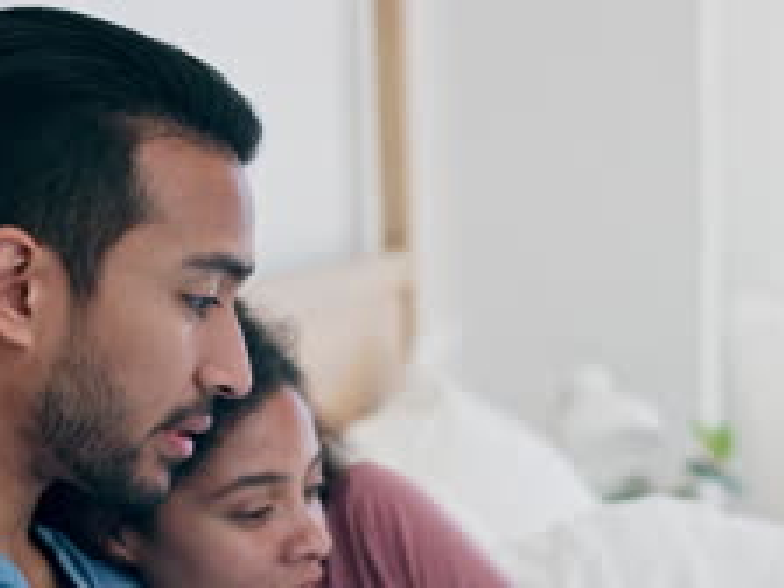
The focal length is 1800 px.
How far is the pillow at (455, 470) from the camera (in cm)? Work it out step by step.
Edges: (385, 403), (568, 521)
True size ~ 26.0 cm
Apparent size = sqrt((568 - 385)**2 + (521 - 403)**2) = 218 px
Depth = focal length * true size / apparent size = 1800 * 26.0 / 218 = 214.7 cm
